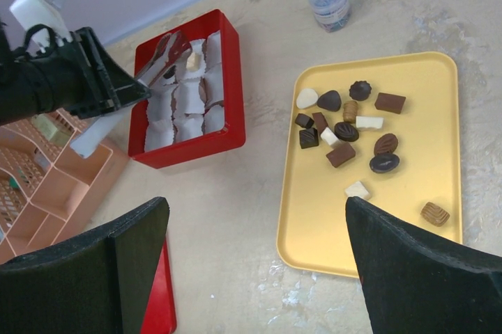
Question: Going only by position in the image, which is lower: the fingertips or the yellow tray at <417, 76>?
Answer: The fingertips.

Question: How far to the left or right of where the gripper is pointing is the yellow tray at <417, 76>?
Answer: Right: 21.9 cm.

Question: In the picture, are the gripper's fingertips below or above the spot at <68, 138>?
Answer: Below.

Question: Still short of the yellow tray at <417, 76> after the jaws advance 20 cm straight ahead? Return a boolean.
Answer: True

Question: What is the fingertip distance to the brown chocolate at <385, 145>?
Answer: ~29.9 cm.

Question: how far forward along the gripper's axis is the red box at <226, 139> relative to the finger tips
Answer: ~25.5 cm.

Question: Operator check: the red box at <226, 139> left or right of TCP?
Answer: Left.

